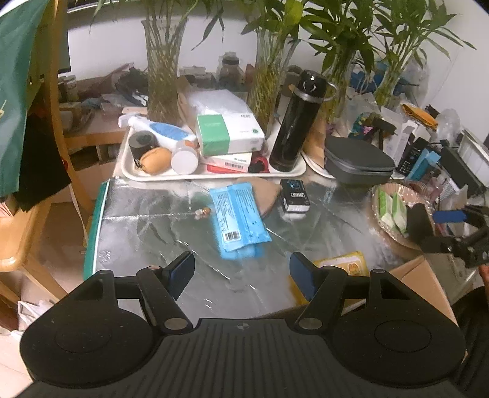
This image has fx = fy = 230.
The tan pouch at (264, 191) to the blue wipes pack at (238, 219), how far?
The distance separating the tan pouch at (264, 191) and the blue wipes pack at (238, 219) is roughly 10.2 cm.

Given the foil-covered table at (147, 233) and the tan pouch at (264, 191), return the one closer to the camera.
Weighing the foil-covered table at (147, 233) against the tan pouch at (264, 191) for camera distance, the nearer is the foil-covered table.

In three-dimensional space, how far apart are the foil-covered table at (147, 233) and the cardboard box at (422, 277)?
Straight-line distance, the foil-covered table at (147, 233) to the cardboard box at (422, 277): 42.6 cm.

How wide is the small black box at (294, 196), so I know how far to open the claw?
The width across the small black box at (294, 196) works out to 5.5 cm.

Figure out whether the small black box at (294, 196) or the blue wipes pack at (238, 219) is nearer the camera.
Comparing the blue wipes pack at (238, 219) and the small black box at (294, 196), the smaller distance from the camera belongs to the blue wipes pack.

